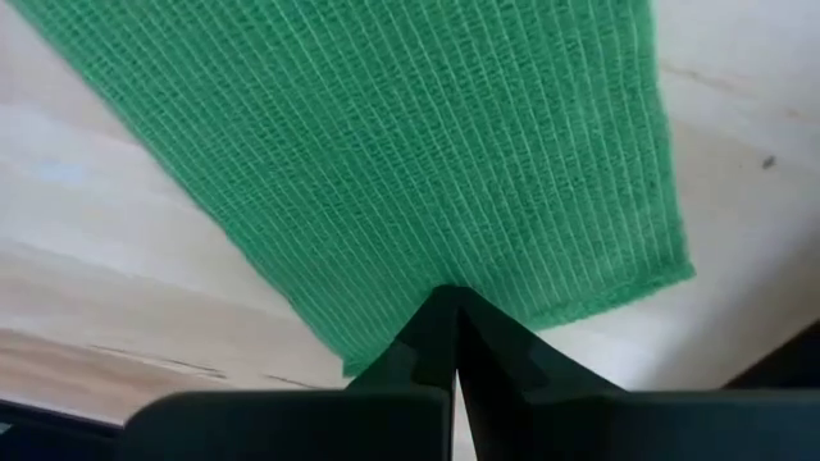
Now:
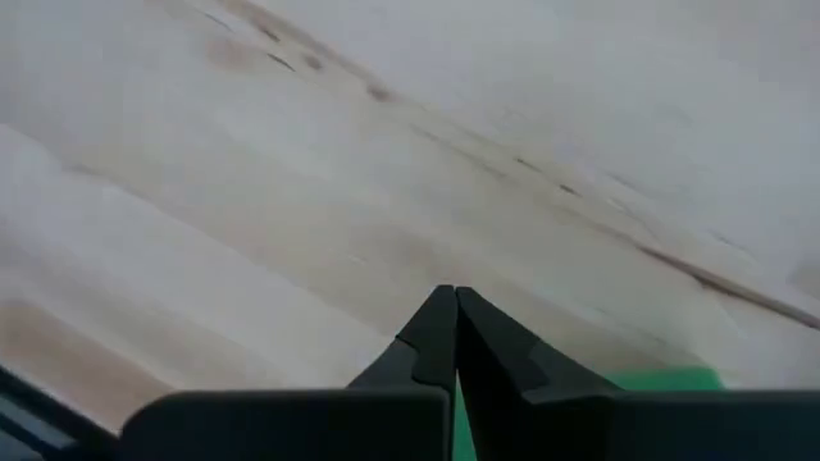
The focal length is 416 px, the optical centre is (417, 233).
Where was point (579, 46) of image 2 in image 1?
out of view
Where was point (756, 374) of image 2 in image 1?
[763, 89]
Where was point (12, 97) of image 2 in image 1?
out of view
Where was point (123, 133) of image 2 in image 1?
out of view
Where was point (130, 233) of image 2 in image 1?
out of view
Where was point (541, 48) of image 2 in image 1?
out of view
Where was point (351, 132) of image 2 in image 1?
out of view
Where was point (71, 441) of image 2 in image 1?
out of view
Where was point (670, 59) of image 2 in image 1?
out of view
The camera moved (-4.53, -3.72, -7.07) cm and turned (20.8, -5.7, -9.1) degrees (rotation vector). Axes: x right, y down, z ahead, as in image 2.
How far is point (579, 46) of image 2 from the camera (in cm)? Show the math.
Same point in image 1: out of view, so can't triangulate
Depth by eye ≈ 12.6 cm
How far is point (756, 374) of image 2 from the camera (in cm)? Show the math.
Same point in image 1: (763, 89)
Lens distortion: small
With the camera's turn undone = (763, 89) rotated by (-20.8, 5.7, 9.1) degrees = (833, 301)
Shift in x = 833 - 756 = 77 px
Pixels from centre = 833 - 417 = 416 px
Depth = (focal length × move right - pixels from centre × move ahead) / shift = (416 × (-4.53) - 416 × (-7.07)) / 77 = (-1884.48 - (-2941.12)) / 77 = 1056.64 / 77 = 13.7 cm
